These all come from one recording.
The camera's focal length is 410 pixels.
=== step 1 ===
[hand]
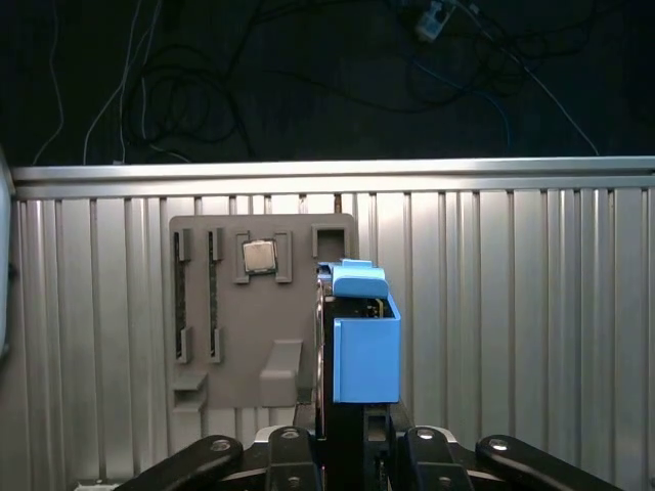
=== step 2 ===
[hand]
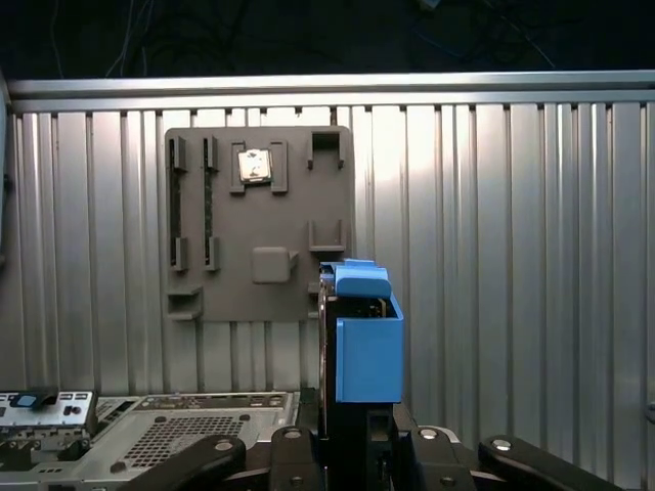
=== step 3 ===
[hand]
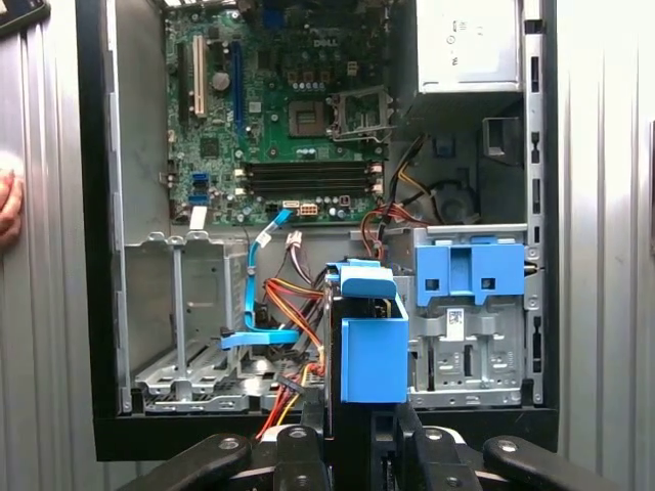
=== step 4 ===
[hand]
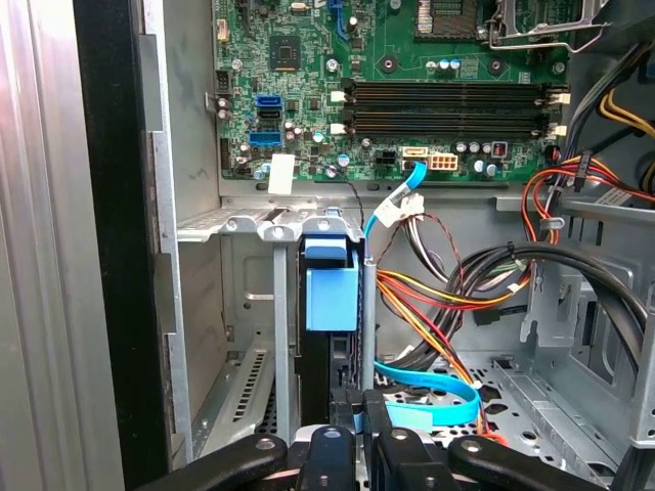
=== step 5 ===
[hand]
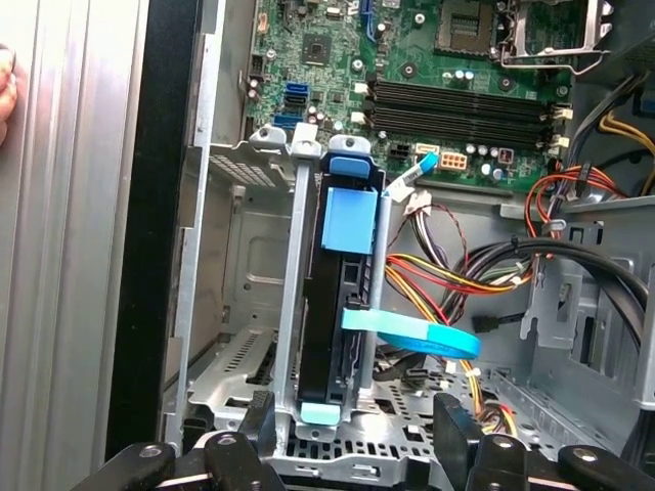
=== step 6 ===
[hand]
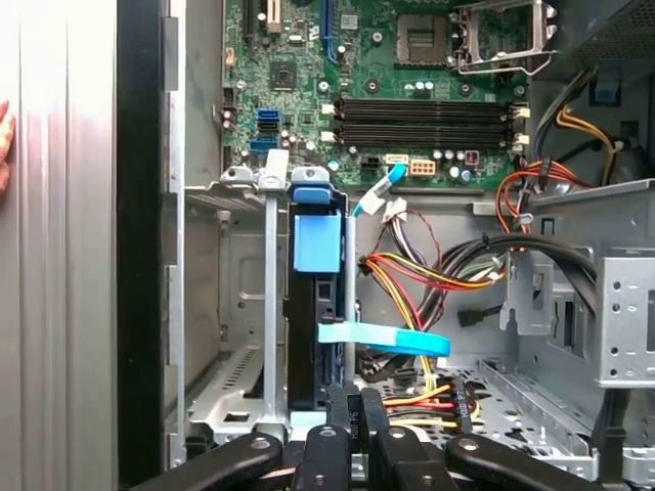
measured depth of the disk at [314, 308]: 0.192 metres
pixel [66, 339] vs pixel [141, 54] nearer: Pixel [141, 54]
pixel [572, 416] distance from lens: 0.247 metres
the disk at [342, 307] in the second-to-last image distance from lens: 0.174 metres
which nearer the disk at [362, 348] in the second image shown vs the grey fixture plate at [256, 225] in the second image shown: The disk
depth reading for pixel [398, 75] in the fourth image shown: 0.279 metres
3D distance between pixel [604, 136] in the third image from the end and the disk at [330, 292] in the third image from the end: 0.263 metres
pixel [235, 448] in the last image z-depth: 0.098 metres
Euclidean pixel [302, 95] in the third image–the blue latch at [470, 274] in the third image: 0.277 metres
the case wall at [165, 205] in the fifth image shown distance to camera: 0.152 metres
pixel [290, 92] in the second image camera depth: 0.462 metres
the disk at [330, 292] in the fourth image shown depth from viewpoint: 0.165 metres
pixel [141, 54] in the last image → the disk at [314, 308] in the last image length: 0.133 metres
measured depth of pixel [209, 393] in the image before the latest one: 0.183 metres
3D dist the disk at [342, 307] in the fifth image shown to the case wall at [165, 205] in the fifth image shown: 0.082 metres
